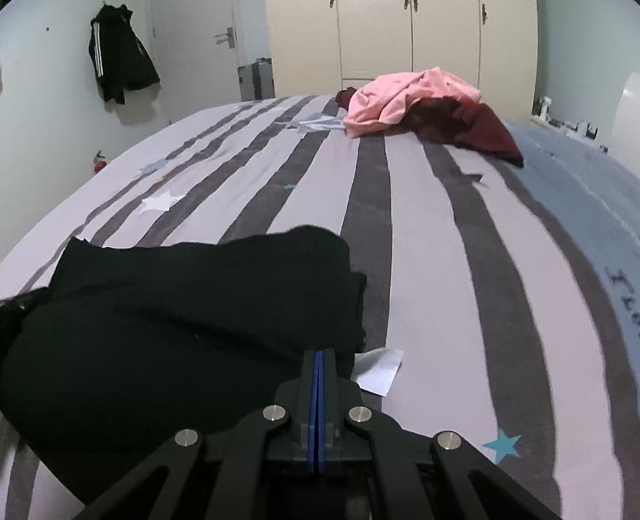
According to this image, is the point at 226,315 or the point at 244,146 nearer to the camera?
the point at 226,315

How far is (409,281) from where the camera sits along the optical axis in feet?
0.590

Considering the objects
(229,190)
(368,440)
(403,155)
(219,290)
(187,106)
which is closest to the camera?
(368,440)

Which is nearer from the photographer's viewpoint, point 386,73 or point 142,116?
point 386,73

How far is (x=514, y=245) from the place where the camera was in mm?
203

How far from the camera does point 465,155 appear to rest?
1.269 ft

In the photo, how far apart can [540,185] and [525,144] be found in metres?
0.316

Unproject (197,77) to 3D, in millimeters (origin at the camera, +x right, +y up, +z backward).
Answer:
(-1014, 1565, -1849)

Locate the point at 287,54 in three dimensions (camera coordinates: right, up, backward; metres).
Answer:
(-0.182, 1.180, -1.294)

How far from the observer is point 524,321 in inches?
5.68

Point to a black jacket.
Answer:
[120, 66]

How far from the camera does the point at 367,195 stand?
278 mm

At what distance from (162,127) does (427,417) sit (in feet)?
9.439

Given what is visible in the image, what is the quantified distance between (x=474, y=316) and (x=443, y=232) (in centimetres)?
9.1

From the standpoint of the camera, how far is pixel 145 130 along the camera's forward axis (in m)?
1.945

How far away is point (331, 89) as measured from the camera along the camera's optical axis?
141.1 centimetres

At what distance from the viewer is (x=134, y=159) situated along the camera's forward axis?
56.6cm

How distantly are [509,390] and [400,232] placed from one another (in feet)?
0.486
